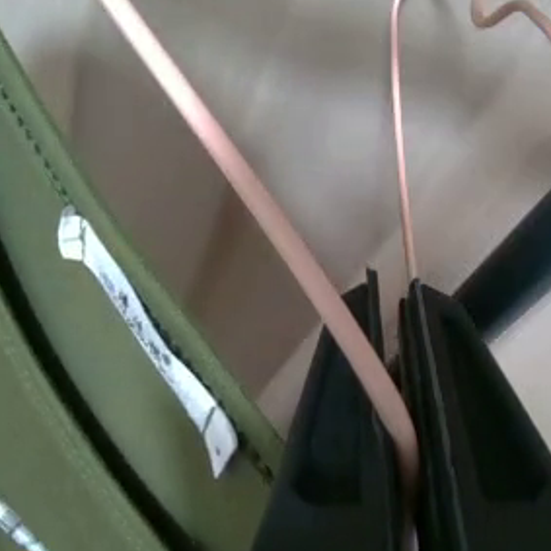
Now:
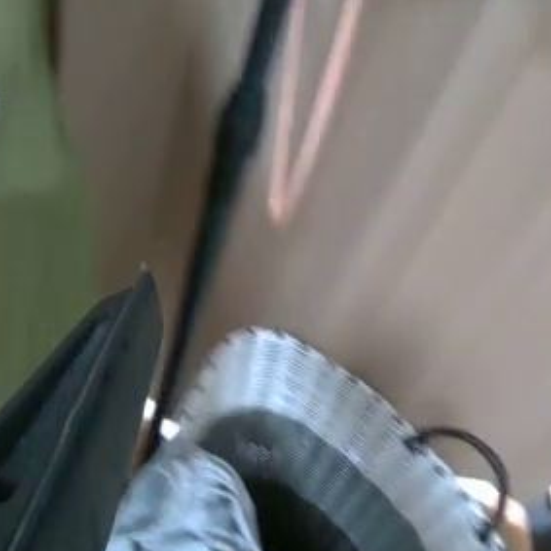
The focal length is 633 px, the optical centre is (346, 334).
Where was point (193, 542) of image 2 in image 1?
out of view
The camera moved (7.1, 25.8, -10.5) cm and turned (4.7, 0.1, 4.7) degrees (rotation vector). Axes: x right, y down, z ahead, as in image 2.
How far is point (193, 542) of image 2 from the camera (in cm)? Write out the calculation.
Same point in image 1: out of view, so can't triangulate
Depth by eye ≈ 54.2 cm
